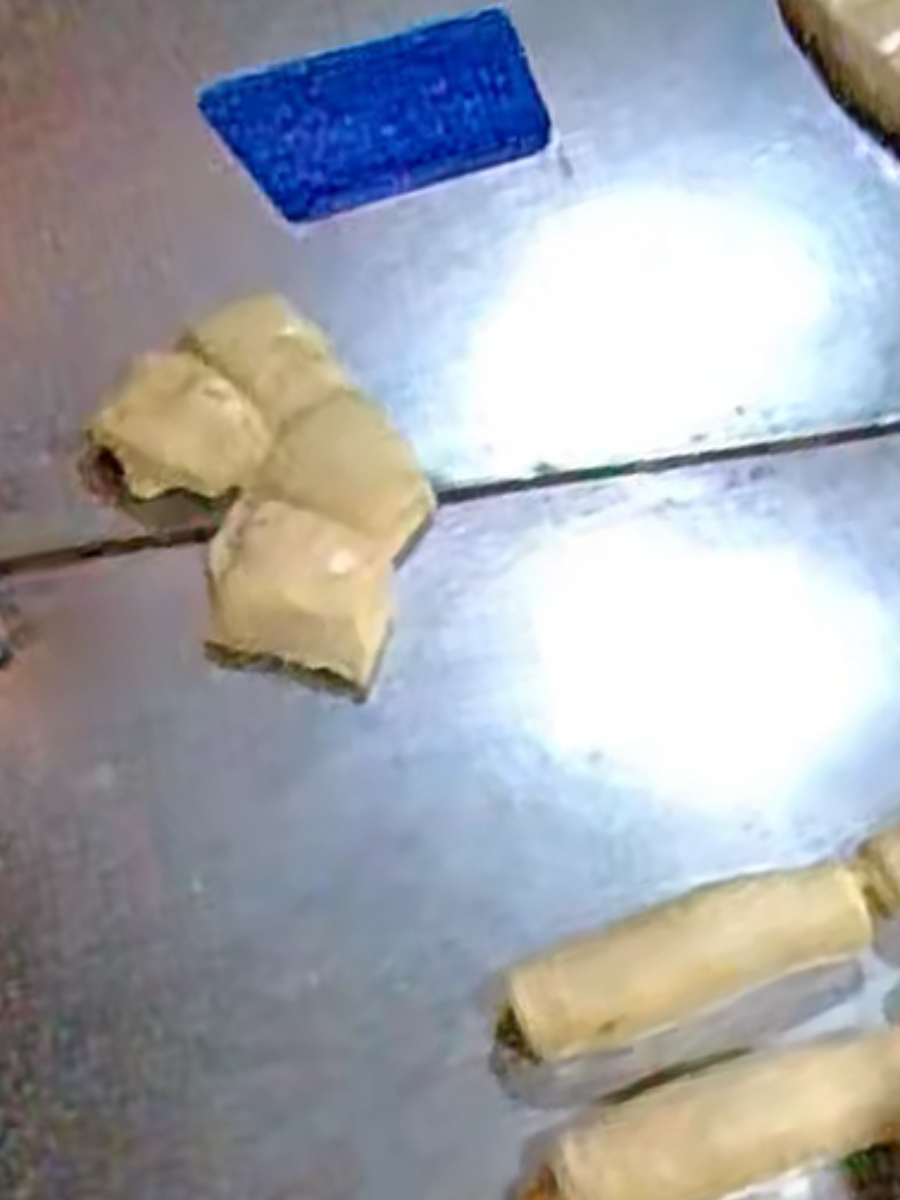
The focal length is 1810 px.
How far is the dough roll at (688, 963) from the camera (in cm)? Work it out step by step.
Endpoints: (510, 1027), (864, 887)
Real size ≈ 10.5 cm
Size in the image = sqrt((864 - 510)^2 + (1027 - 887)^2) = 381 px
Depth = focal length * real size / size in the image = 1810 * 10.5 / 381 = 49.9 cm
